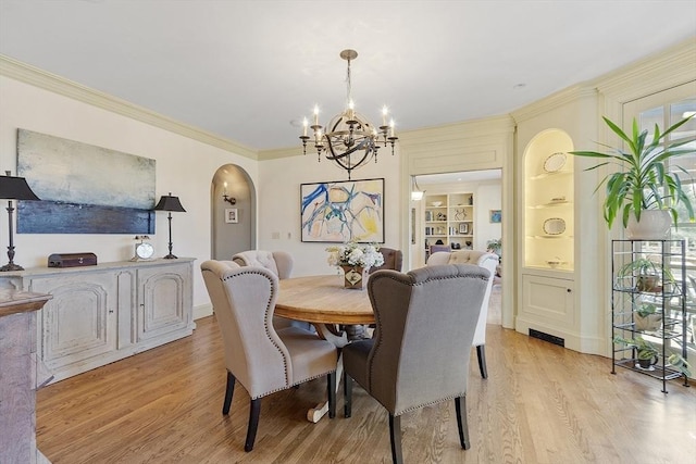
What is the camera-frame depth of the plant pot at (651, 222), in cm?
249.6
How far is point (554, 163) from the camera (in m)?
3.63
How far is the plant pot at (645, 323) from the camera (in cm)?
267.0
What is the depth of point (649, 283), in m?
2.57
